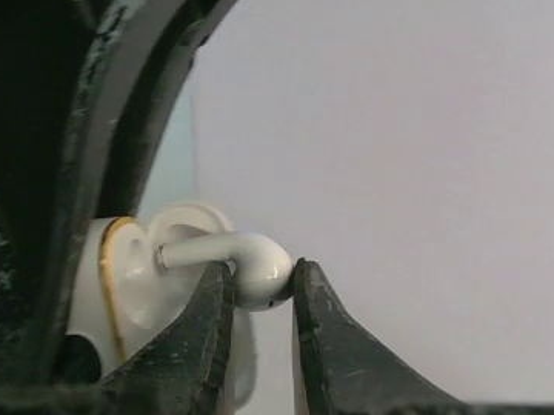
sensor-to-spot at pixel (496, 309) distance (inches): 27.6
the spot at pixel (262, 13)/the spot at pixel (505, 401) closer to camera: spot at pixel (505, 401)
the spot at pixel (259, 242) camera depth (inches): 5.6
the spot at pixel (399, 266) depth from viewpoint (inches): 29.3
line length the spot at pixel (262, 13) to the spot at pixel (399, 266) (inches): 14.7
